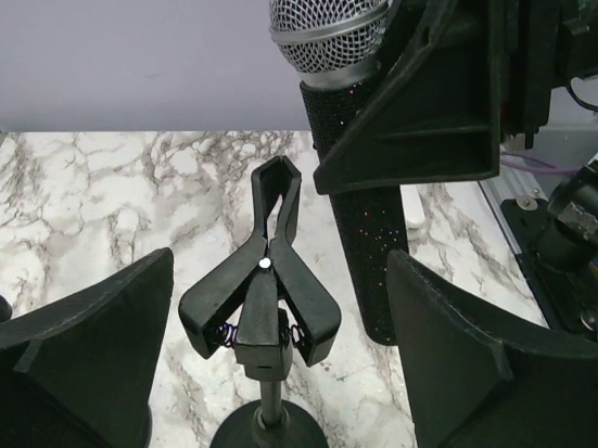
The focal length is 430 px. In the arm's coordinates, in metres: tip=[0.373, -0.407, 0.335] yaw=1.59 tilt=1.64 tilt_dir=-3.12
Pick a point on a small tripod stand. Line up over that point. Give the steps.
Small tripod stand: at (271, 430)
Where the gripper would land: (279, 260)
Gap right in the picture: about -0.005 m
Gap up in the picture: about -0.007 m
Picture right, in the arm's axes = (cos(yaw), sin(yaw)) = (cos(1.59), sin(1.59)) = (-0.019, 1.000)
Picture up, in the arm's axes = (-sin(yaw), cos(yaw)) = (-1.000, -0.019)
Move = gap right * picture right + gap up * picture up = -0.005 * (-0.019, 1.000) + (-0.007) * (-1.000, -0.019) = (0.007, -0.005) m
New position = tip + move = (0.373, -0.407) + (0.007, -0.005) = (0.380, -0.412) m
Length of the move = sqrt(0.007^2 + (-0.005)^2) = 0.009 m
Lined up before the move (within 0.02 m)? 0.009 < 0.02, so yes
